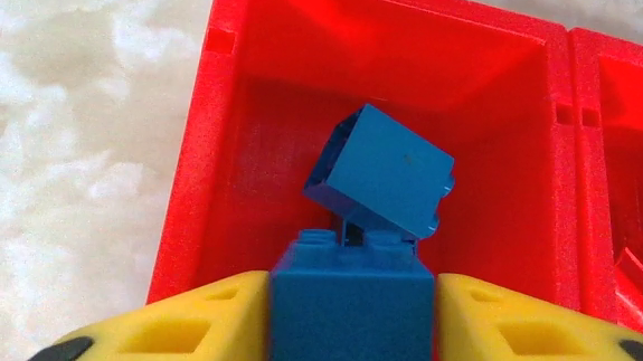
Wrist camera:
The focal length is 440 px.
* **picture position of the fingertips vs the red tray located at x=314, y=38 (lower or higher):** Lower.
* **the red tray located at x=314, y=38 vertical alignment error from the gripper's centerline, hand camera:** Up 34 mm.
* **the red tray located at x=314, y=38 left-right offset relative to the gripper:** Left 14 mm.
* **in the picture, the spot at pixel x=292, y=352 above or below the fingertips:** Below.
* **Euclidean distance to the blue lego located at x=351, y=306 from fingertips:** 12 mm.
